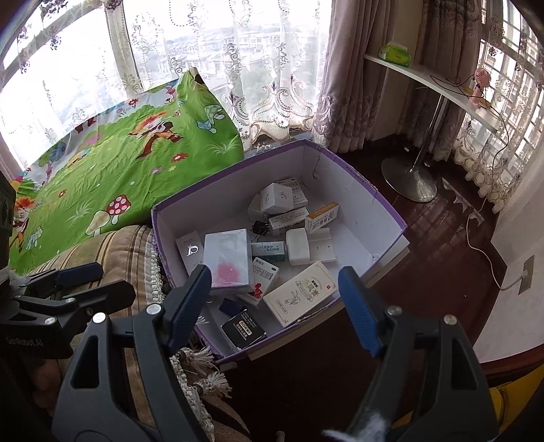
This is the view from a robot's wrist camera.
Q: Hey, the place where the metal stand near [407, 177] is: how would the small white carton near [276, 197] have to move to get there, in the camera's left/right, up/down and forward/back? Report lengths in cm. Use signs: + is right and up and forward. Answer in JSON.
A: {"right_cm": 85.9, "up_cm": 19.9, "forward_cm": 81.6}
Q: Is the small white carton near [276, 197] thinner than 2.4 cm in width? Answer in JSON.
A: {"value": false}
